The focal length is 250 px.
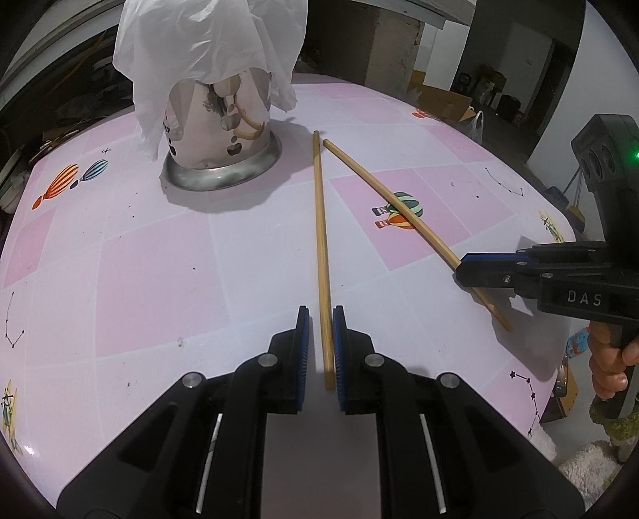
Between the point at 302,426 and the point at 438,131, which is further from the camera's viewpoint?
the point at 438,131

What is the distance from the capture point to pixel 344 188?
0.655 ft

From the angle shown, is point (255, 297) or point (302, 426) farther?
point (255, 297)

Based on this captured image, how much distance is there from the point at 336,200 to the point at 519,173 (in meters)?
2.335

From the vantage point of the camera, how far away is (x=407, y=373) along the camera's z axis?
71 millimetres

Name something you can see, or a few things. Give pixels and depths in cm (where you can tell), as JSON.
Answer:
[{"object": "table", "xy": [140, 280], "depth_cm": 12.8}, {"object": "perforated steel utensil holder", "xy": [224, 132], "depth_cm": 15.5}, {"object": "white plastic bag", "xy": [208, 40]}]

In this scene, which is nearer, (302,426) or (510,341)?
(302,426)

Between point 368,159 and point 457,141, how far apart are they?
0.199 m

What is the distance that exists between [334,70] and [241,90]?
1.735ft

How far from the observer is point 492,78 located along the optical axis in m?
2.615

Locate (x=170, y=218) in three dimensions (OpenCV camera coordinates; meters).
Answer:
(-0.115, -0.027, 0.160)

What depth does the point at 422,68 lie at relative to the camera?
3.054ft

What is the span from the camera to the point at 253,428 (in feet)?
0.163

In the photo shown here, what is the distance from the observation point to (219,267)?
0.143 meters

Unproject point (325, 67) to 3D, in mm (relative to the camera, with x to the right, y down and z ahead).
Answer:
(11, -519, 540)

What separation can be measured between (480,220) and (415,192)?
0.074 m

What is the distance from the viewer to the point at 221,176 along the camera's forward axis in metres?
0.179

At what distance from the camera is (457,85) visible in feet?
10.034
